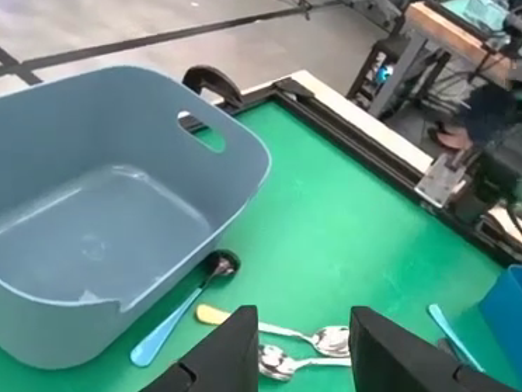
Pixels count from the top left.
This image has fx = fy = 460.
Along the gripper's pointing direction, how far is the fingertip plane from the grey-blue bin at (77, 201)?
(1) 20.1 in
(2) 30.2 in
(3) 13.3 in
3
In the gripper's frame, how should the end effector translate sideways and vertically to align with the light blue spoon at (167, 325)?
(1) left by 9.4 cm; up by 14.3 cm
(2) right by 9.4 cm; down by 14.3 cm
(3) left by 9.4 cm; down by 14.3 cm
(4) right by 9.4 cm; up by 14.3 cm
3
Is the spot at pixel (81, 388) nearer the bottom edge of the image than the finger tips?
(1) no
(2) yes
2
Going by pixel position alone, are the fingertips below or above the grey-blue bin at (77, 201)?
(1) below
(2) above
1
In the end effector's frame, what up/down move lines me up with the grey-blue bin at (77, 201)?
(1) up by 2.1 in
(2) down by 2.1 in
2
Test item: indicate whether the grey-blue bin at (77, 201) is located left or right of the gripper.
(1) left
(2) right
1
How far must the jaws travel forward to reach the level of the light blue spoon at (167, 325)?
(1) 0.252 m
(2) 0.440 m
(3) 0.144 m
1
